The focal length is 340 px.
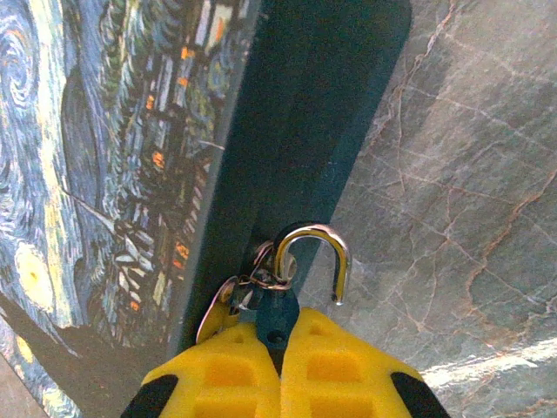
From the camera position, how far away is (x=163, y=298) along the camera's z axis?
0.072 metres

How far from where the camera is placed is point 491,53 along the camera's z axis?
92 millimetres

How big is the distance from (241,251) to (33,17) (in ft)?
0.225

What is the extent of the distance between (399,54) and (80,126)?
0.089 meters

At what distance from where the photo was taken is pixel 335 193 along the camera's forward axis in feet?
0.377

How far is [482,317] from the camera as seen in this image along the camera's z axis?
0.107 meters

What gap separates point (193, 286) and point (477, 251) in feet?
0.283

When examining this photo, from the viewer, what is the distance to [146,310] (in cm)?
7.7

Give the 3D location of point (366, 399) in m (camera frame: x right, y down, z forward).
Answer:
(0.015, 0.033, 0.058)

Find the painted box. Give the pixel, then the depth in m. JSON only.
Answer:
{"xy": [105, 157], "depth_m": 0.072}

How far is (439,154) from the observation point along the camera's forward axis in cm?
10.4

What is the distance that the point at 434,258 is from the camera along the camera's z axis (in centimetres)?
11.2

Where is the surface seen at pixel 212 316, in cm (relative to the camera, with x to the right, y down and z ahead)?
(-1.5, 2.4, 7.4)

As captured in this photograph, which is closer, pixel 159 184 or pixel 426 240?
pixel 159 184

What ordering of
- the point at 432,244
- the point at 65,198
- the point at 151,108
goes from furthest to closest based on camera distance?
the point at 432,244, the point at 65,198, the point at 151,108

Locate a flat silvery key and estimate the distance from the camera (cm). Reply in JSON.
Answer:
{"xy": [216, 306], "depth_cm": 7.4}

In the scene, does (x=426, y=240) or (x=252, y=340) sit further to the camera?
(x=426, y=240)

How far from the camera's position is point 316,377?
0.073m

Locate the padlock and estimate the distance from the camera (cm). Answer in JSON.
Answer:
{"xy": [277, 312], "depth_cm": 8.4}

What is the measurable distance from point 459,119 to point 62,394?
0.158 m
